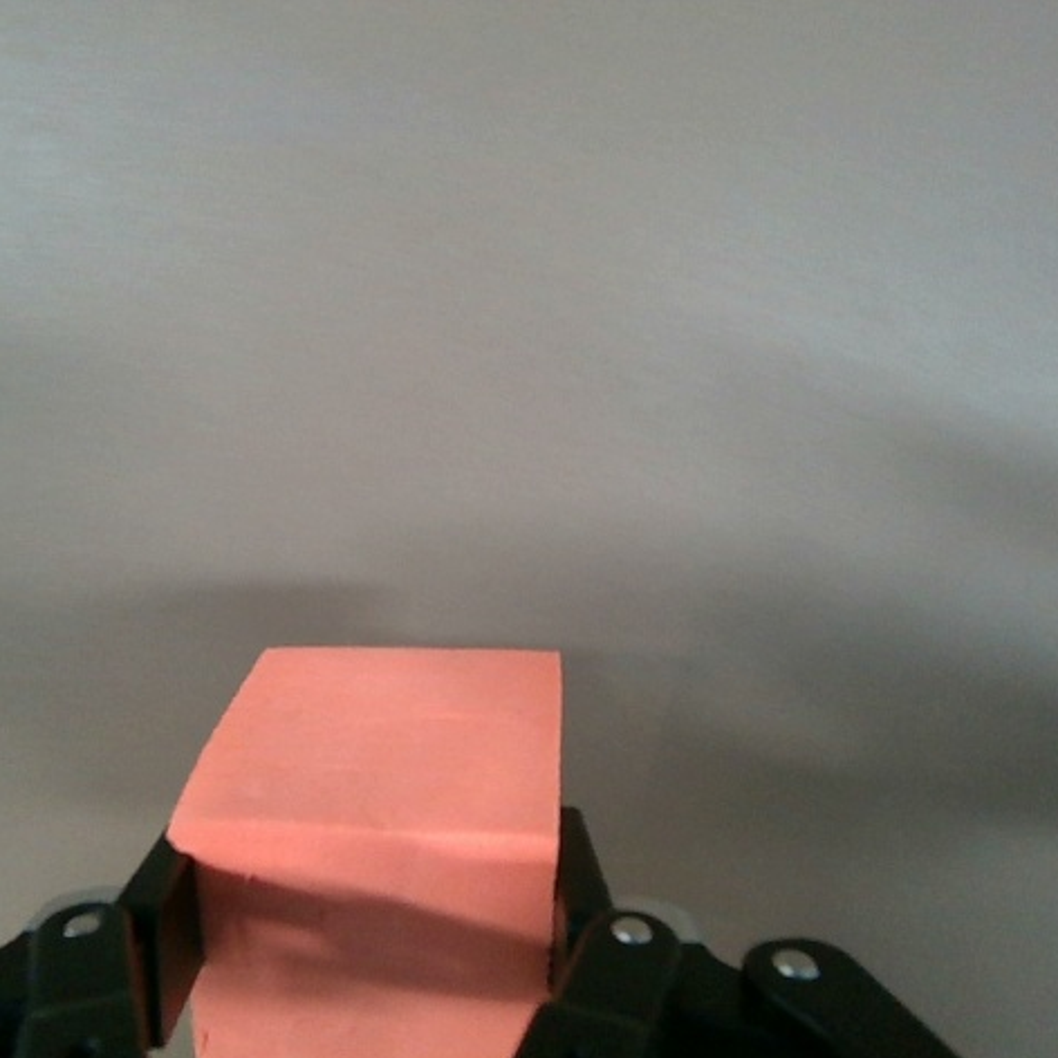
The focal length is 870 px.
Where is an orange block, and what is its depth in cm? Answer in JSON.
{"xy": [366, 817], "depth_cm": 12.9}
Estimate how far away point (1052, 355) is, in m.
0.245
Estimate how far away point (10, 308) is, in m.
0.230
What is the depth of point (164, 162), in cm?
22.4
